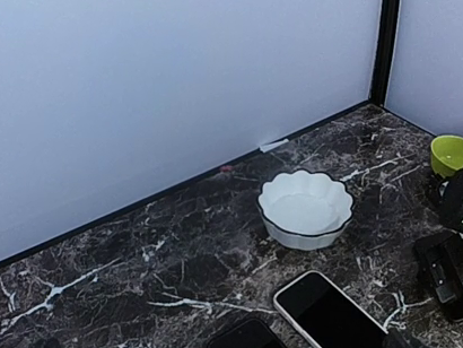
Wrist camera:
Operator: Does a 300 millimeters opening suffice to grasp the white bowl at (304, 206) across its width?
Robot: yes
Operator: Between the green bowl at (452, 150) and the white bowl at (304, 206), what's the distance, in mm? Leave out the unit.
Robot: 326
